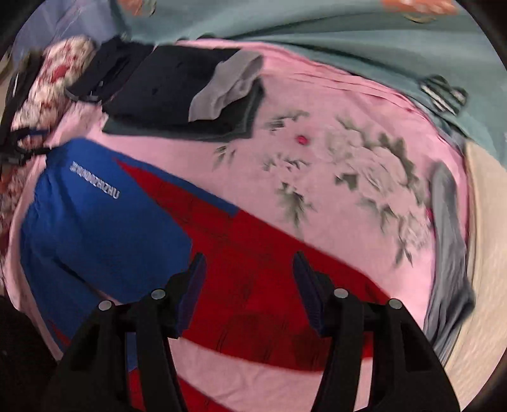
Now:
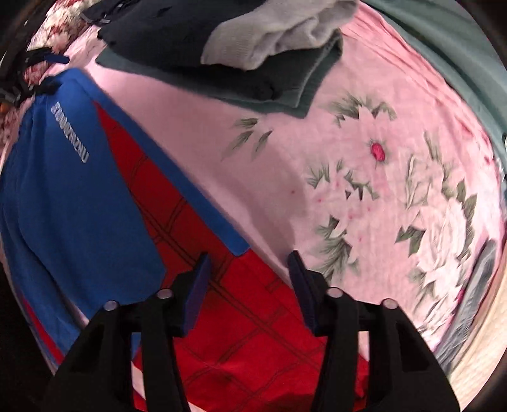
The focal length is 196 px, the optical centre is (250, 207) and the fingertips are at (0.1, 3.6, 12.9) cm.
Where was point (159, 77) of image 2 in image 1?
[157, 134]
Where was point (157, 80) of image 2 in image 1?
[156, 137]
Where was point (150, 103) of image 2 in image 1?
[157, 152]
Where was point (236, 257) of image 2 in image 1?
[234, 217]
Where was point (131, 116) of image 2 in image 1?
[146, 162]
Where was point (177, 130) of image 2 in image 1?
[180, 162]
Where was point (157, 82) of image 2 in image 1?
[157, 138]
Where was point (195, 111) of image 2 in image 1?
[187, 149]
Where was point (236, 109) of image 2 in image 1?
[212, 143]
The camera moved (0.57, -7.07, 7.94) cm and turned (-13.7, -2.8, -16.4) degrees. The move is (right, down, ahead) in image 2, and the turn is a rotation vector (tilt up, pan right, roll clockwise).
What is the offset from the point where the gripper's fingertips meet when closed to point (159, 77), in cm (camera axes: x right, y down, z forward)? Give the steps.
In image 1: (157, 134)
Lens distortion: too large to triangulate
Estimated depth ≈ 13.6 cm
Right of the camera ≈ -8.4 cm
Down from the camera ≈ -12.0 cm
From the fingertips = (right, down, depth) − fingertips = (-8.4, -12.0, 13.6) − (0.1, 3.6, 12.9) = (-8.5, -15.6, 0.7) cm
If I closed now, would that point be between the fingertips? no
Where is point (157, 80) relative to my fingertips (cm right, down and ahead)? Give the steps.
In image 1: (156, 137)
Lens distortion: too large to triangulate
Estimated depth ≈ 14.4 cm
Right of the camera ≈ -9.0 cm
Down from the camera ≈ -12.3 cm
From the fingertips = (right, down, depth) − fingertips = (-9.0, -12.3, 14.4) − (0.1, 3.6, 12.9) = (-9.1, -15.9, 1.5) cm
If I closed now, would that point be between the fingertips? no
